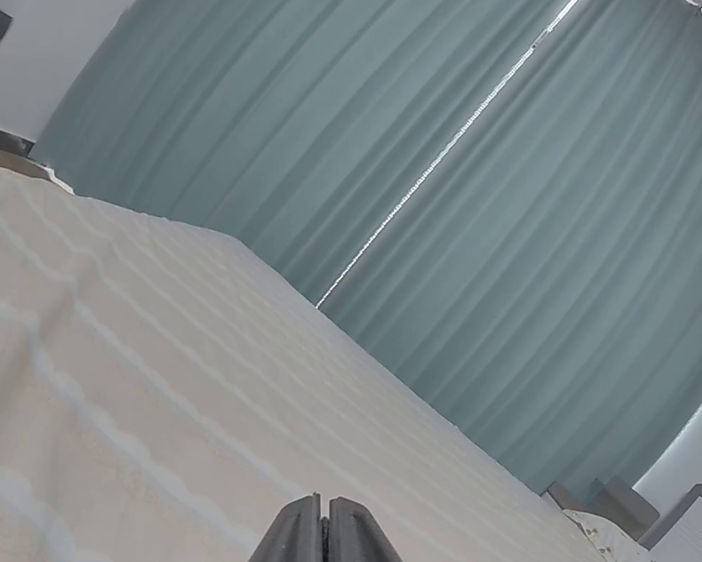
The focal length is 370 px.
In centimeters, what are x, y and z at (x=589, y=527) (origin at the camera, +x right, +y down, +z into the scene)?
(83.6, 82.0, 98.7)

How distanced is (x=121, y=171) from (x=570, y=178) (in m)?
1.871

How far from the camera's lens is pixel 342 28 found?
138.8 centimetres

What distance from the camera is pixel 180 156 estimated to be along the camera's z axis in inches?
56.26

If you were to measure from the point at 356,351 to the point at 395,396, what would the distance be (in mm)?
183

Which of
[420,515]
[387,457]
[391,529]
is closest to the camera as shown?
[391,529]

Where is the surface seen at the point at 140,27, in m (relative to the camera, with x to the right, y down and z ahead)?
(-0.971, -1.231, 1.433)

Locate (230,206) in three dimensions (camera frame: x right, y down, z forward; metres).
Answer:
(-0.472, -0.298, 1.420)

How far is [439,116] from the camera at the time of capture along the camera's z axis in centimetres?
137.4

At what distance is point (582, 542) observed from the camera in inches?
34.67

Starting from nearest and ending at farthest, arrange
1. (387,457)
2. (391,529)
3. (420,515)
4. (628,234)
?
1. (391,529)
2. (420,515)
3. (387,457)
4. (628,234)

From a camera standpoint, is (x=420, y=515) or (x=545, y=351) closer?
(x=420, y=515)

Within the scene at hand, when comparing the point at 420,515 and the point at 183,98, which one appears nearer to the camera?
the point at 420,515

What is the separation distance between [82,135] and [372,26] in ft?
4.563

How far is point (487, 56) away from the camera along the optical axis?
4.458 ft

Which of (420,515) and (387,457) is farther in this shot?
(387,457)

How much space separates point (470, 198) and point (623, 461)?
1383 mm

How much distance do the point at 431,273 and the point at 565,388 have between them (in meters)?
0.739

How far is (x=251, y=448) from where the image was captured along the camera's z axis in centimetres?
27.6

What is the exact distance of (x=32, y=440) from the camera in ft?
0.445

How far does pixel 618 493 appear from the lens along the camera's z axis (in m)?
1.313

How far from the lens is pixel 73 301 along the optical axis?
0.842 ft

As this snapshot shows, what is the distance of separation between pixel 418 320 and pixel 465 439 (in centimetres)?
48.5
